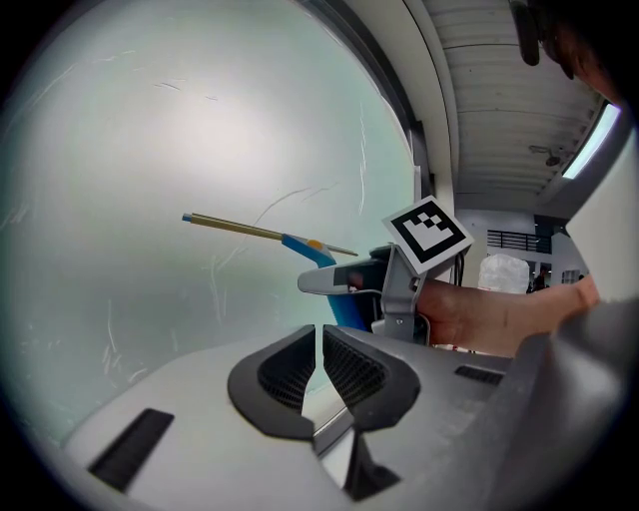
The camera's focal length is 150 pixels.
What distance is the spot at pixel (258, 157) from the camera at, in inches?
~7.3 inches
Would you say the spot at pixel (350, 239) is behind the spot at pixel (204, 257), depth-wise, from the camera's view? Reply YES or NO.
YES
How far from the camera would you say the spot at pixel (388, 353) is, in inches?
~2.4 inches
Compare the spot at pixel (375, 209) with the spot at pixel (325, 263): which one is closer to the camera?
the spot at pixel (325, 263)
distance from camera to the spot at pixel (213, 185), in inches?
~5.9 inches
